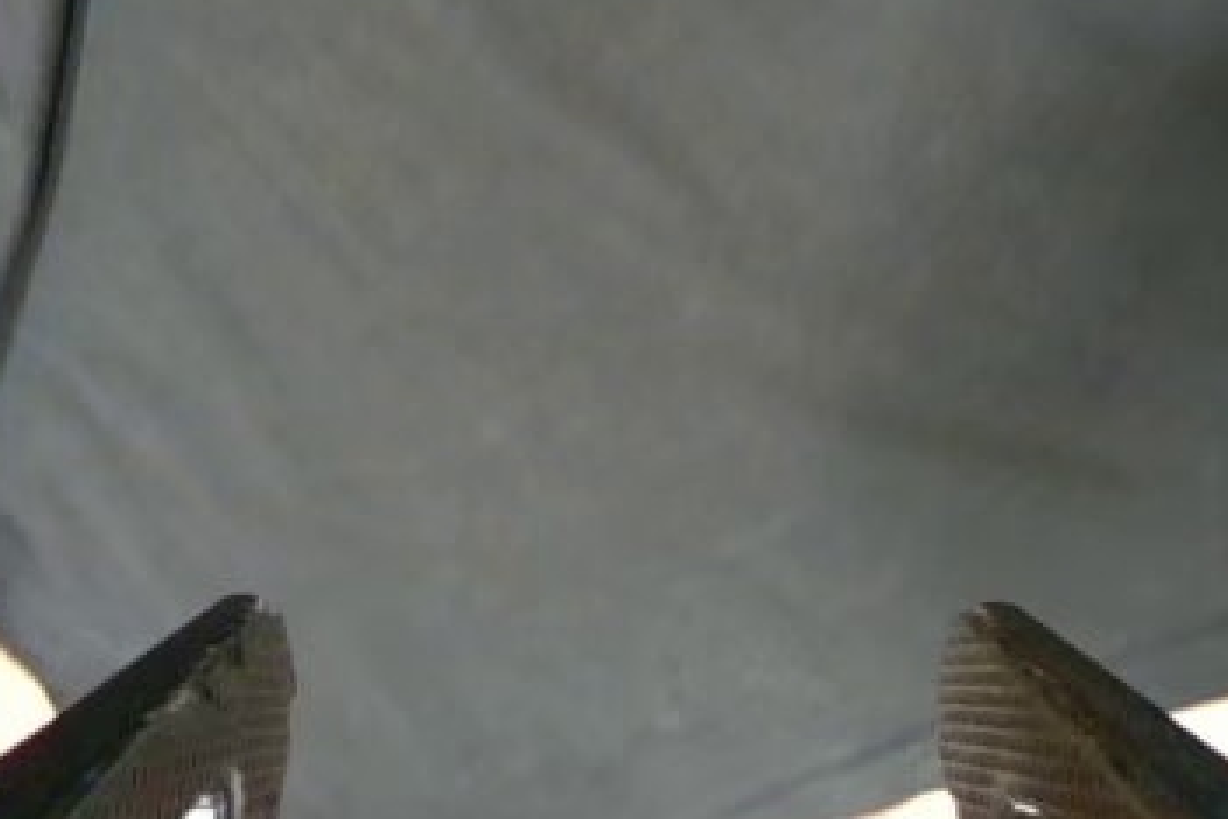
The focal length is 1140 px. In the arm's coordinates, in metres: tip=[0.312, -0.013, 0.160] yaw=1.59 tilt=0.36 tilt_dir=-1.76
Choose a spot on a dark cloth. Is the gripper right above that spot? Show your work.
Dark cloth: at (827, 190)
Where the gripper would land: (890, 149)
Gap right in the picture ≈ -0.012 m
Gap up in the picture ≈ -0.011 m
Picture right, in the arm's axes = (cos(yaw), sin(yaw)) = (cos(1.59), sin(1.59)) = (-0.019, 1.000)
Picture up, in the arm's axes = (-sin(yaw), cos(yaw)) = (-1.000, -0.019)
Move = gap right × picture right + gap up × picture up = -0.012 × (-0.019, 1.000) + (-0.011) × (-1.000, -0.019) = (0.011, -0.012) m
Target = tip + move = (0.312, -0.013) + (0.011, -0.012) = (0.323, -0.025) m
Distance to move = √(0.011² + (-0.012)²) = 0.016 m
Lined up (within 0.02 m)? 0.016 < 0.02, so yes
